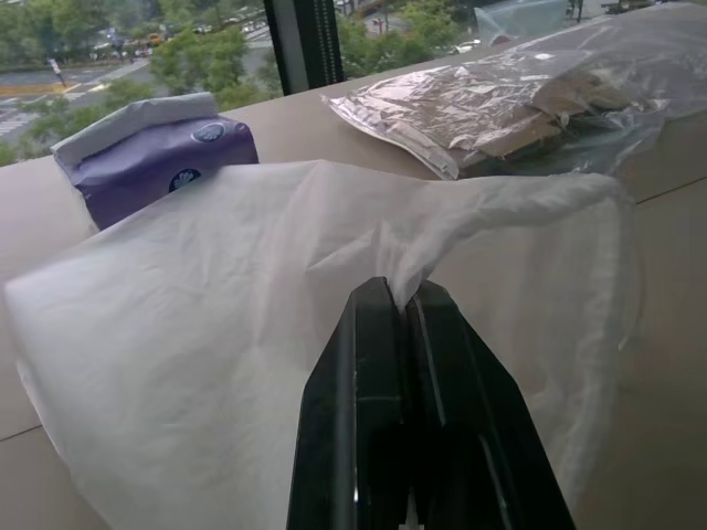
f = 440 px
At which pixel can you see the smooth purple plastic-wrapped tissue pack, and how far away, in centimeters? (150,150), 29.6 cm
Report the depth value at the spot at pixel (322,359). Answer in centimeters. I'd say 7.0 cm.
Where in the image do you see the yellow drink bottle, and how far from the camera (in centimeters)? I don't see a yellow drink bottle.
